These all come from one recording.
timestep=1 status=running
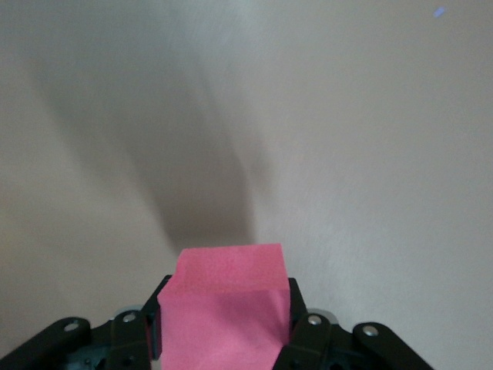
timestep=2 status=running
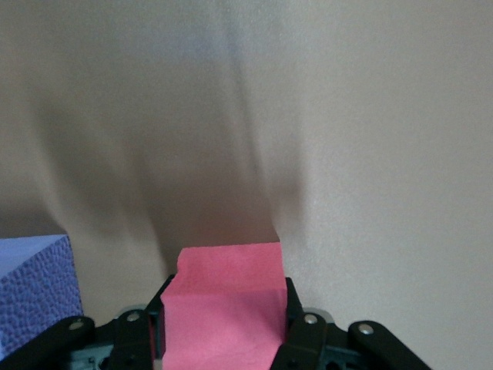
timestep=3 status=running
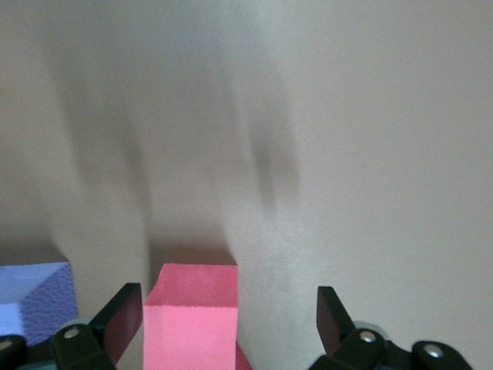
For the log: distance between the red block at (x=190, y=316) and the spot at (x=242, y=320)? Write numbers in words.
nine centimetres

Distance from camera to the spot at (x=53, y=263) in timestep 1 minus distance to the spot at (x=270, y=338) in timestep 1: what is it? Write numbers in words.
twelve centimetres

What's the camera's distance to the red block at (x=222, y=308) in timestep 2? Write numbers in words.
thirteen centimetres

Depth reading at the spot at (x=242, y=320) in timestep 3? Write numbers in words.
twenty-five centimetres

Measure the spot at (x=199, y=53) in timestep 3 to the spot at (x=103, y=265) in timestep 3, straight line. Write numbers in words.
eighteen centimetres

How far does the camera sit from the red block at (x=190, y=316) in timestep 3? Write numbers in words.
seventeen centimetres

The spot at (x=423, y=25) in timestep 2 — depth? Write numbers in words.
fifteen centimetres

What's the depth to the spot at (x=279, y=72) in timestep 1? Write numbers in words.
twenty-two centimetres

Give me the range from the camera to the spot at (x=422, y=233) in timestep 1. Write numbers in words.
twenty-four centimetres

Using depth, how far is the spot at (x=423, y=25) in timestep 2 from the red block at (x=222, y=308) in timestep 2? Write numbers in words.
seventeen centimetres

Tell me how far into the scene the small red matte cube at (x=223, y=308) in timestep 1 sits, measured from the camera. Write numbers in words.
thirteen centimetres

